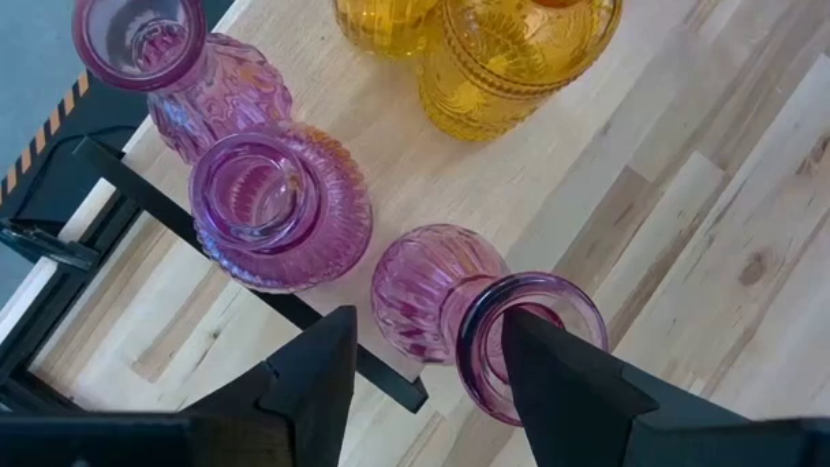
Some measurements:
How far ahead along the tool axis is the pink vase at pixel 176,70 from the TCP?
4.4 centimeters along the approach axis.
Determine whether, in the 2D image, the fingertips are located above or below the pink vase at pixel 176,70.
The fingertips appear below the pink vase at pixel 176,70 in the 2D image.
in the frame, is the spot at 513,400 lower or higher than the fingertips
In the frame, the spot at 513,400 appears lower than the fingertips.
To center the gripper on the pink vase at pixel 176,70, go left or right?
For the pink vase at pixel 176,70, it's left.
